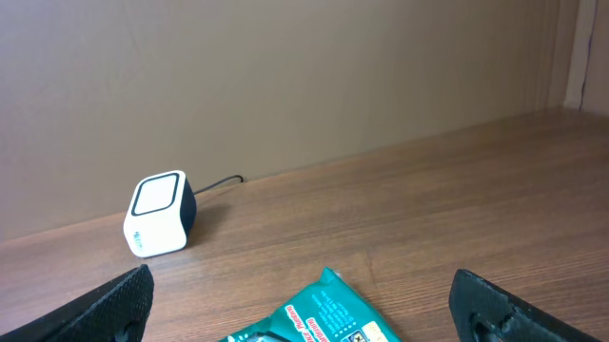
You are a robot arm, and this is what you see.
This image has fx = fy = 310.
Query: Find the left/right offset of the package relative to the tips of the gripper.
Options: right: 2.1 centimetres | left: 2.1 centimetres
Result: right: 2.1 centimetres
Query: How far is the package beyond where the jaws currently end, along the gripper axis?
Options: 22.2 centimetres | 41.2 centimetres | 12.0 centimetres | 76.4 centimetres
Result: 12.0 centimetres
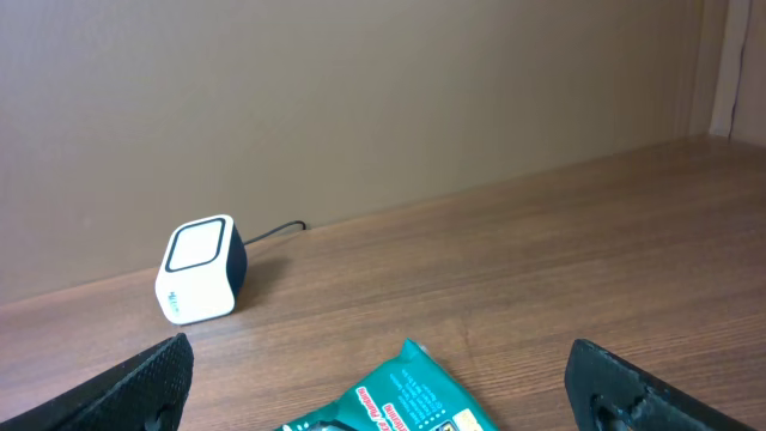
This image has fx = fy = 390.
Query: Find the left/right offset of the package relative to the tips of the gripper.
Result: right: 2.0 centimetres
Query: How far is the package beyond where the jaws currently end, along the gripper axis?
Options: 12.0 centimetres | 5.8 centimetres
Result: 12.0 centimetres
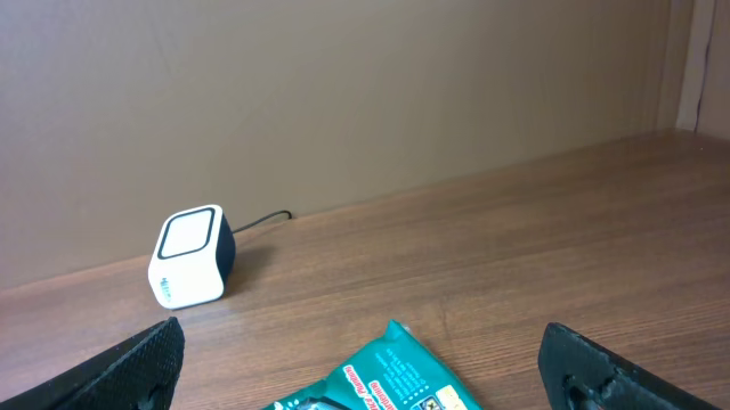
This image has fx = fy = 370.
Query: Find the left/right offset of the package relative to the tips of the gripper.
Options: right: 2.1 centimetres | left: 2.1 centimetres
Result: right: 2.1 centimetres
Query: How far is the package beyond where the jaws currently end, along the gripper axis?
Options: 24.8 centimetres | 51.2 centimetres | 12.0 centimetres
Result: 12.0 centimetres
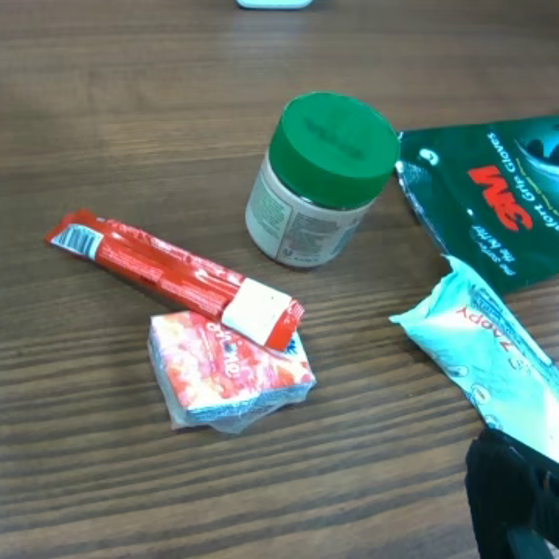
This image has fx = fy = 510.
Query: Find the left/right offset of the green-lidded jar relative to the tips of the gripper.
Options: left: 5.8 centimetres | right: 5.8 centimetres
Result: right: 5.8 centimetres
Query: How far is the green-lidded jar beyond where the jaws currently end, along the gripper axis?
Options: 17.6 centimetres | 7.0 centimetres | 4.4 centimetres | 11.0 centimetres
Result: 17.6 centimetres
